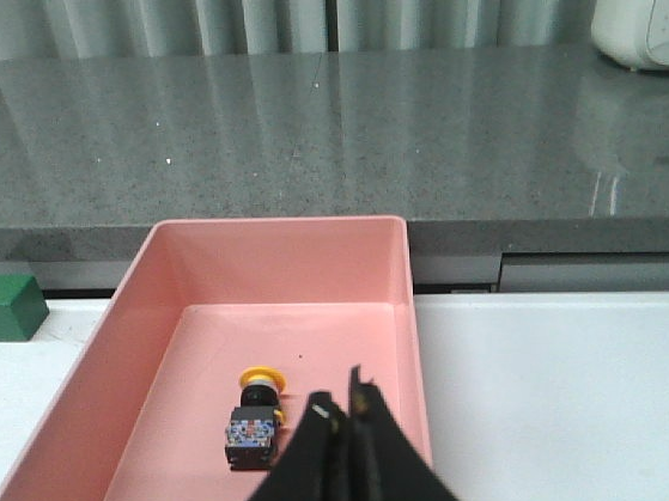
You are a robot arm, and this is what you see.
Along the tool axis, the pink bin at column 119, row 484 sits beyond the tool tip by 0.26 meters.
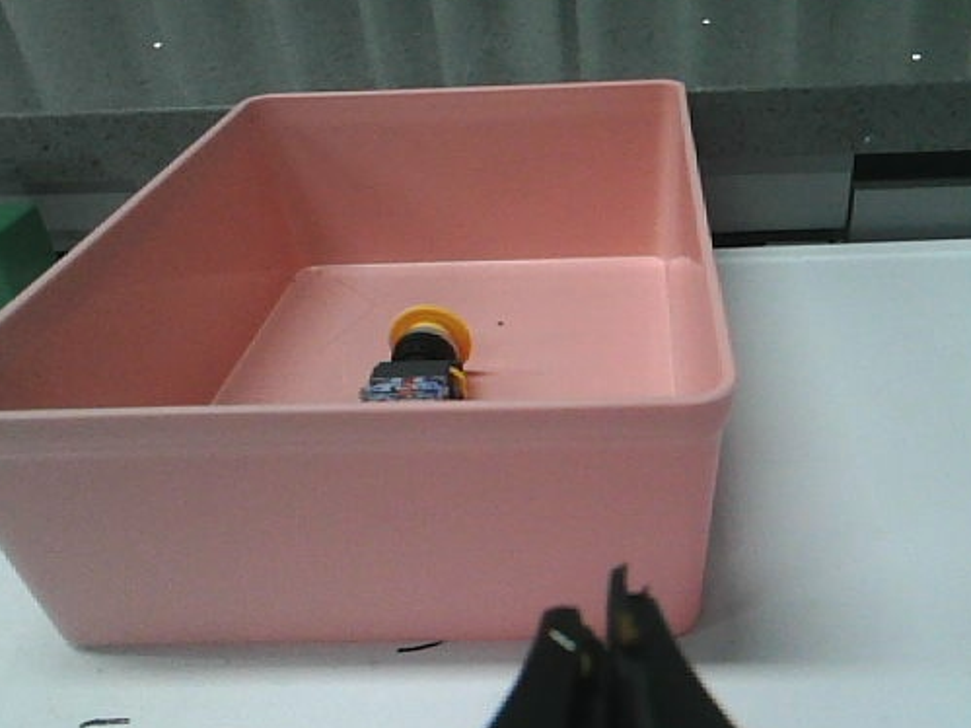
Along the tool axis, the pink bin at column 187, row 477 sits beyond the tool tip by 0.15 meters.
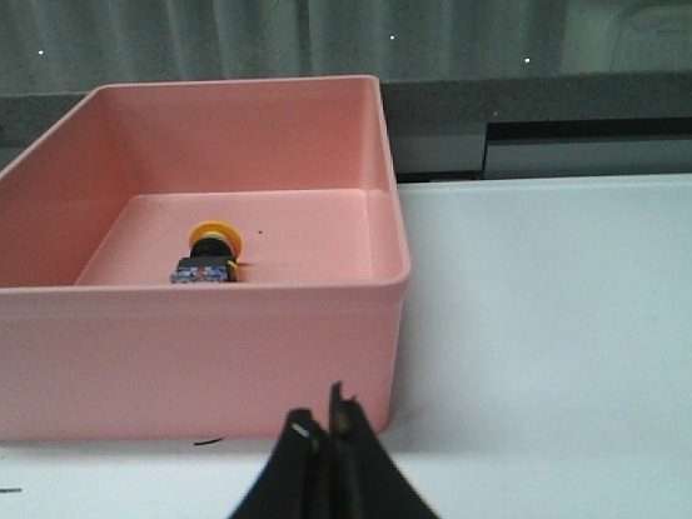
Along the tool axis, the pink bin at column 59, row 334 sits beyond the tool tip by 0.15 meters.
